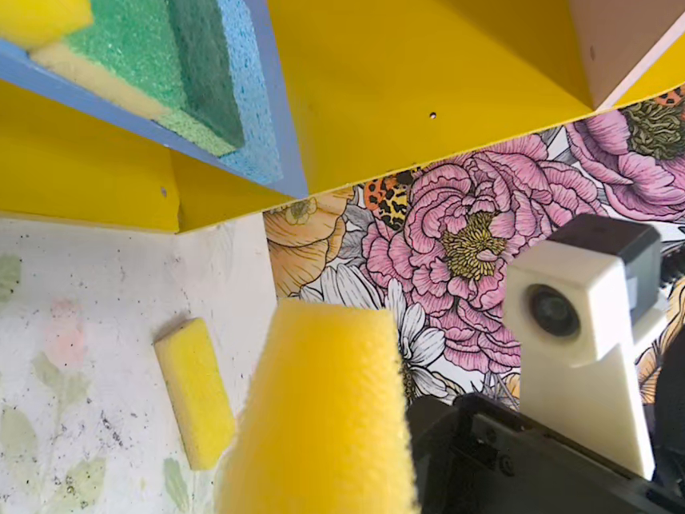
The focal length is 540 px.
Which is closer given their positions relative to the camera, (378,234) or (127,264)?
(127,264)

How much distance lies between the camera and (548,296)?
0.600 ft

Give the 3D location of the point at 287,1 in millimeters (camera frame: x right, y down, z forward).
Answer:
(-55, -229, 519)

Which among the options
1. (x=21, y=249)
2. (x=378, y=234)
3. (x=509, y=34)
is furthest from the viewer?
(x=378, y=234)

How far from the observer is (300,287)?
34.78 inches

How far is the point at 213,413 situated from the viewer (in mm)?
496

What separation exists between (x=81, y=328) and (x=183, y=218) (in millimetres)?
185

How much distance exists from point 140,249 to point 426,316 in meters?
0.49

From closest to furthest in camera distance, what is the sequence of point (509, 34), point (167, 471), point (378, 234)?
point (167, 471) → point (509, 34) → point (378, 234)

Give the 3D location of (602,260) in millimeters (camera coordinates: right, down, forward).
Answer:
(79, 1, 169)

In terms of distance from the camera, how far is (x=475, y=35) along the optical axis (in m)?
0.48

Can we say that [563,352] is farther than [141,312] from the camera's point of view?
No

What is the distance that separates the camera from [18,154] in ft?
1.10

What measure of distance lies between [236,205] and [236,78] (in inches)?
8.59

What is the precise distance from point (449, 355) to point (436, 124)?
0.43 m

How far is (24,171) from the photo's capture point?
33.7 centimetres

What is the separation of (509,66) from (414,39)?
0.283ft

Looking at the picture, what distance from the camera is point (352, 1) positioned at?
0.51 meters

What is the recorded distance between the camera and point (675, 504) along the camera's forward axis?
0.18m

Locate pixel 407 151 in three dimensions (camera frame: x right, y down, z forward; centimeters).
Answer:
(5.7, -8.9, 49.3)

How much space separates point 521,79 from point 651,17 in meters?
0.16

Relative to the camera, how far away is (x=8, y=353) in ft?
1.01
